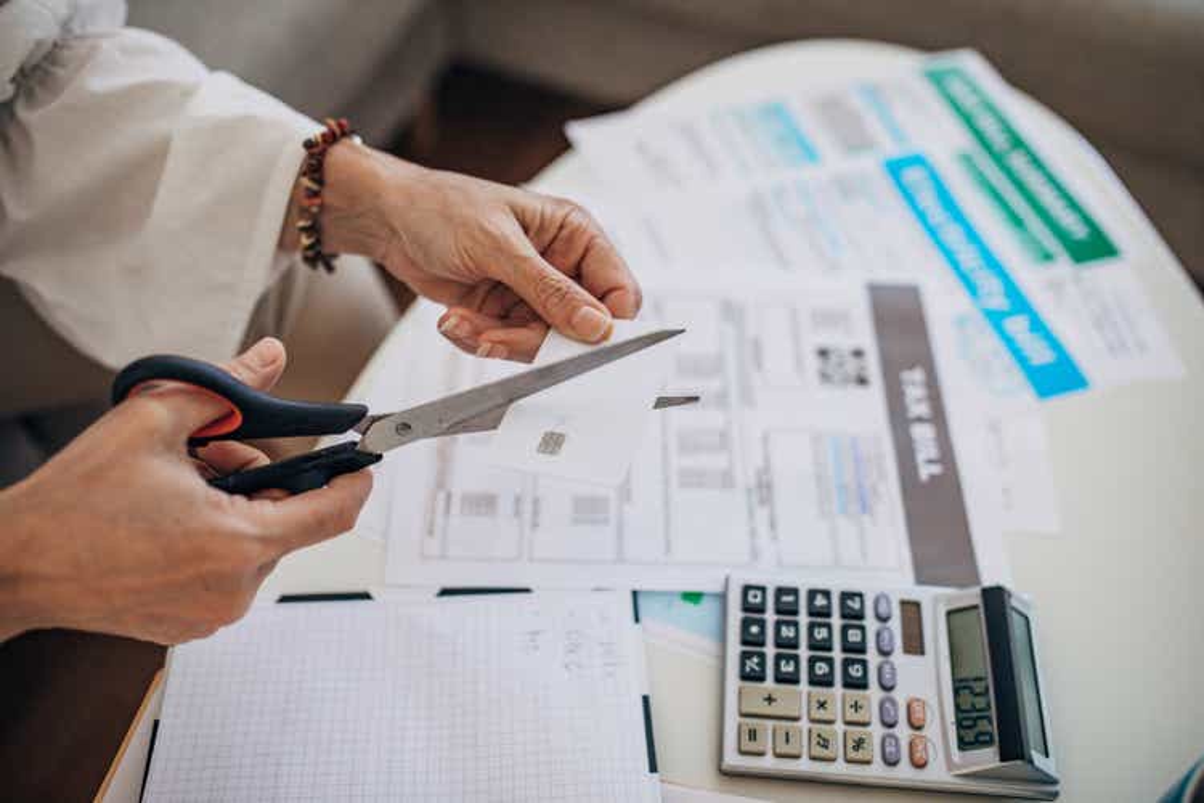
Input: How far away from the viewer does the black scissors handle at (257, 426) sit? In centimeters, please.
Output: 46.6 cm
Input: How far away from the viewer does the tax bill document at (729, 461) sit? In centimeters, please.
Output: 56.4 cm
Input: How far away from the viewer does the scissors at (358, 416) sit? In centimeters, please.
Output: 47.5 cm
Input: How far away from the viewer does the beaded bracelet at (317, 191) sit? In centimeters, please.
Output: 57.2 cm
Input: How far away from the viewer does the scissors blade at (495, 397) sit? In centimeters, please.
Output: 49.1 cm
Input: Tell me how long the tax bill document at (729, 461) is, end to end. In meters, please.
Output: 0.245 m
